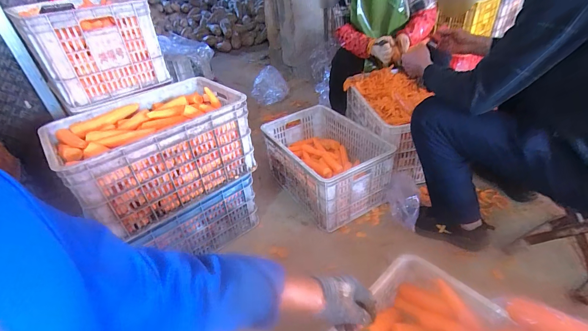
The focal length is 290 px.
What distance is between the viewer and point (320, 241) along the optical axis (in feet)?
3.609

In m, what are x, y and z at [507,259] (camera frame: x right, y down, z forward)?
(0.746, 0.328, 1.005)

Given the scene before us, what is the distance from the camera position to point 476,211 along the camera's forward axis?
0.926 metres

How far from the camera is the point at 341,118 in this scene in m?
1.369

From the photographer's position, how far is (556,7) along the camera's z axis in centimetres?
58.7

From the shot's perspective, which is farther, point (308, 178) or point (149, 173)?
point (308, 178)

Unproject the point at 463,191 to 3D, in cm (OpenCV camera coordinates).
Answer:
(53.6, 8.2, 91.0)

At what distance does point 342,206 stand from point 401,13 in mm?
1042

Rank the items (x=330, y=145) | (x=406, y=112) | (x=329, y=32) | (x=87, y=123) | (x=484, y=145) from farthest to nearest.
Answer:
1. (x=329, y=32)
2. (x=330, y=145)
3. (x=406, y=112)
4. (x=87, y=123)
5. (x=484, y=145)

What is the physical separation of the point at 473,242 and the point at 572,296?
282mm

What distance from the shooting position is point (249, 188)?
1070 mm

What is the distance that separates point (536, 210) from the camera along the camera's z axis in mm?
1139

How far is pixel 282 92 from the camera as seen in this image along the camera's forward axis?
2120mm

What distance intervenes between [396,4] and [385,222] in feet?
3.499

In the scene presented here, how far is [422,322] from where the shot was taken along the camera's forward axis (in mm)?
651

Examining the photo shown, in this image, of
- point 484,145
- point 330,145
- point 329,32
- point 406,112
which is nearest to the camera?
point 484,145

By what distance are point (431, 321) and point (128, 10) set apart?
126.7 centimetres

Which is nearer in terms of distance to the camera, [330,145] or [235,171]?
[235,171]

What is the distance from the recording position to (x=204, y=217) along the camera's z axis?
993 mm

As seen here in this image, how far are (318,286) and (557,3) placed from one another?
2.408ft

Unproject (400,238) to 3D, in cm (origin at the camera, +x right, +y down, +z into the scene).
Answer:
(39.6, 27.0, 106.5)

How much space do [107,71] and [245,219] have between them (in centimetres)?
70.8
